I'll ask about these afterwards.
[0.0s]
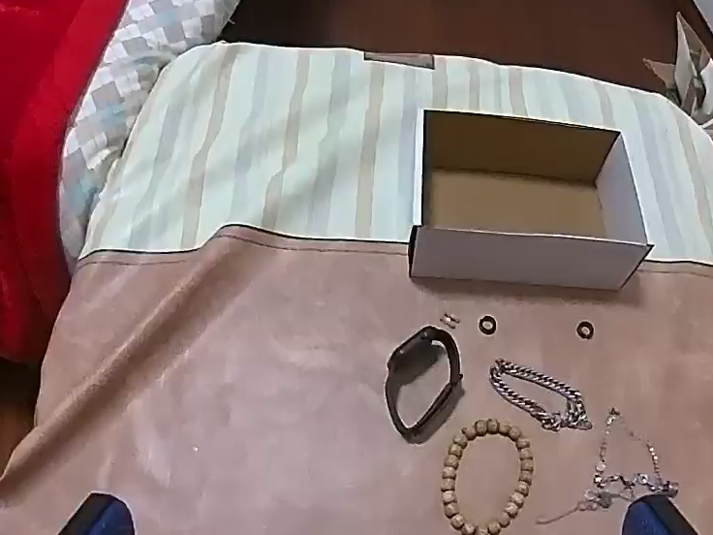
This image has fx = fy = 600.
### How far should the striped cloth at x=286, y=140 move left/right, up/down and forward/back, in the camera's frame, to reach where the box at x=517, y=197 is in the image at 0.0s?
Right: 0.207 meters; down: 0.057 meters; back: 0.019 meters.

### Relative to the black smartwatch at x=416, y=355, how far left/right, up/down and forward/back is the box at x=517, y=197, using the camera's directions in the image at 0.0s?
Right: 0.096 meters; up: 0.134 meters; forward: 0.072 meters.

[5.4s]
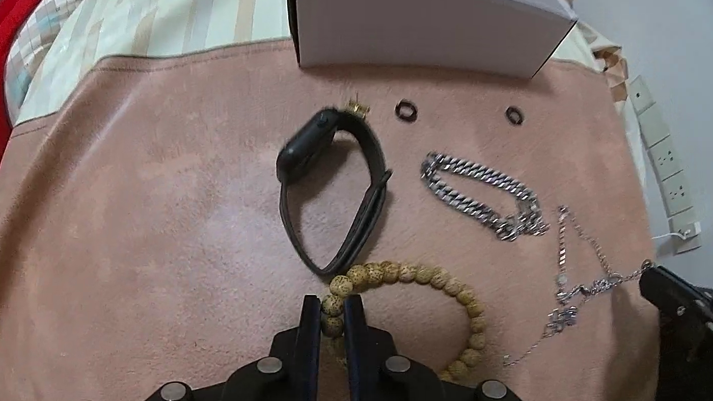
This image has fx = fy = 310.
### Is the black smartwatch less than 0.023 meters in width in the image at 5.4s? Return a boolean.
False

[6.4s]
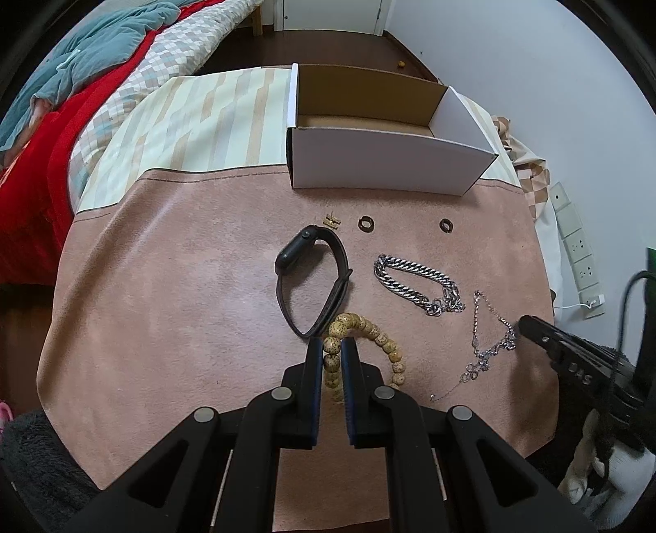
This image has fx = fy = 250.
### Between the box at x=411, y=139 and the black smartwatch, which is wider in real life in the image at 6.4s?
The box.

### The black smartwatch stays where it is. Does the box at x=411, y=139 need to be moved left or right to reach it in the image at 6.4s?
Left.

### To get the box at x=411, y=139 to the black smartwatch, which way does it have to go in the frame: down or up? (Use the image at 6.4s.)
Down.

